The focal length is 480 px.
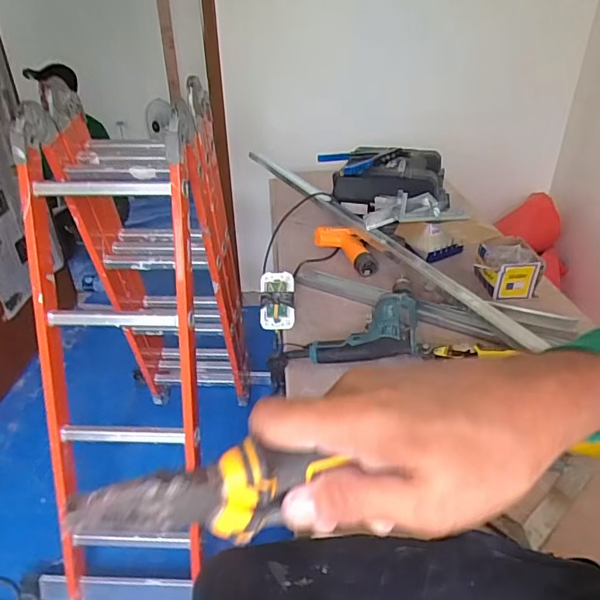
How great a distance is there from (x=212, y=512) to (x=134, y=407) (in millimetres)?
1796

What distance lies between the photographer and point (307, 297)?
3.369 feet

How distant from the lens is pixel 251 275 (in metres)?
1.997

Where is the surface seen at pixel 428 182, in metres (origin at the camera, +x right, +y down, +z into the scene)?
(0.359, -0.328, 1.350)

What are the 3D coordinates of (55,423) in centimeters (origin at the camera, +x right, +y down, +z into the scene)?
(-52.4, 26.5, 103.7)

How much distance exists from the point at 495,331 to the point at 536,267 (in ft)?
0.592

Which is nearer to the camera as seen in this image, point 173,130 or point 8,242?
point 173,130

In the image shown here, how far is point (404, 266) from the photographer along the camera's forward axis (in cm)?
105.9

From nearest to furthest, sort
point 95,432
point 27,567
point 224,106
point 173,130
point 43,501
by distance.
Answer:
point 173,130
point 95,432
point 27,567
point 43,501
point 224,106

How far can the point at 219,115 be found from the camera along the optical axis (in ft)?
5.824

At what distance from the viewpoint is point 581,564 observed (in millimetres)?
414

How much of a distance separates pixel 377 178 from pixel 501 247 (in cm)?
41.3

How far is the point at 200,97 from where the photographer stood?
3.405 ft

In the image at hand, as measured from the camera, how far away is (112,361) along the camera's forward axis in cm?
187.1

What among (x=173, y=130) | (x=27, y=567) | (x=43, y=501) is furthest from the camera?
(x=43, y=501)

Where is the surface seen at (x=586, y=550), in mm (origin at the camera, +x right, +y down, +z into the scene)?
(337, 295, 566)

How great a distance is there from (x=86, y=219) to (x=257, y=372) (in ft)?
2.768

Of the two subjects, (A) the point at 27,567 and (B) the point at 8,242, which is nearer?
(A) the point at 27,567

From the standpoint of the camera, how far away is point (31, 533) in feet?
4.213

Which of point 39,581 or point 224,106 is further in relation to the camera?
point 224,106

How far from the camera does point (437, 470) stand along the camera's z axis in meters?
0.205

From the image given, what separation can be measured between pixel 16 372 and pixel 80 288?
69.6 cm

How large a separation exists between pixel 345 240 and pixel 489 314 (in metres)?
0.399
